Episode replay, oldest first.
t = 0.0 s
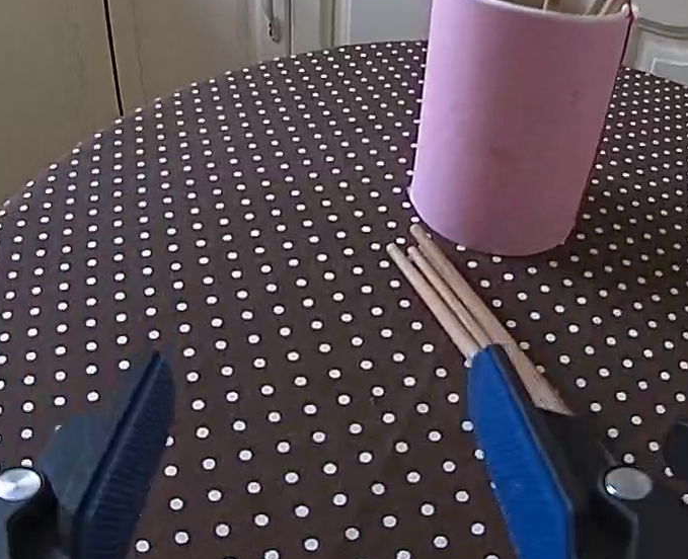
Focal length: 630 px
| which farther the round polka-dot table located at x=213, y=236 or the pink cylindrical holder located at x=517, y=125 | The round polka-dot table |
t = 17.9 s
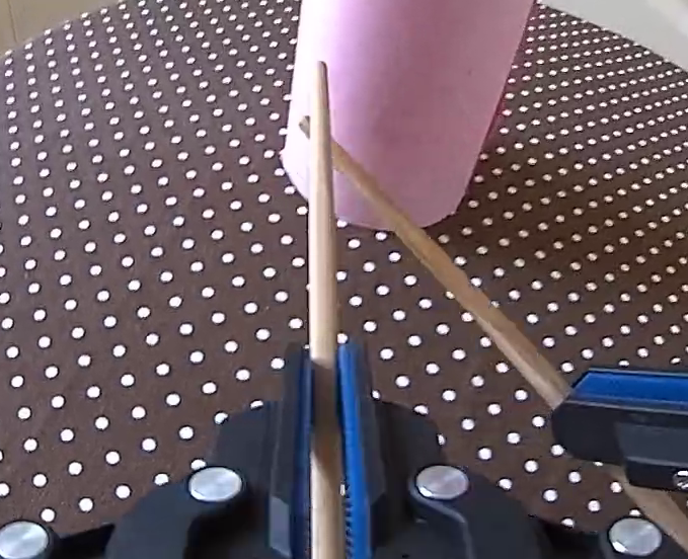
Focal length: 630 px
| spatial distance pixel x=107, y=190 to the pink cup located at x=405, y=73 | 0.129 m |
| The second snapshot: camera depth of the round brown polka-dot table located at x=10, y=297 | 0.200 m |
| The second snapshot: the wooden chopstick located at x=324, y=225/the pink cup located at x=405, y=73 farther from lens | The pink cup |
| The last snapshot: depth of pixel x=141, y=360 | 0.196 m |
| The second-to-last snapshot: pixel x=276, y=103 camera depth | 0.356 m |
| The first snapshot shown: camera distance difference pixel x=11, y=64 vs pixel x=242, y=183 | 0.566 m |
